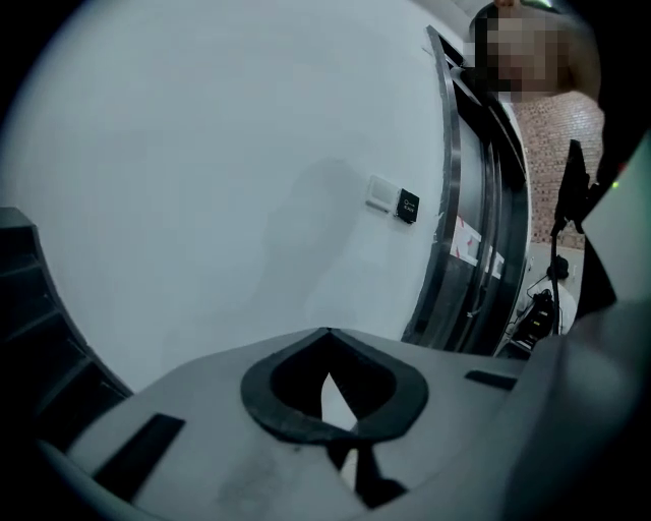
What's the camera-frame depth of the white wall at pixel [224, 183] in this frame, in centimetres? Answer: Roughly 29.3 cm.
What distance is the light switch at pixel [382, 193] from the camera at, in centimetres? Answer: Roughly 41.2 cm.
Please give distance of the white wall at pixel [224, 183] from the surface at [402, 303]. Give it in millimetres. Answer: Roughly 631 mm.
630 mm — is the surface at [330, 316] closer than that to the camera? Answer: Yep.
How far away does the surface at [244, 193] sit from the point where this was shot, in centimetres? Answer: Roughly 31.2 cm.
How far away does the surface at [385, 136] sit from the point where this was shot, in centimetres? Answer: Roughly 38.9 cm.
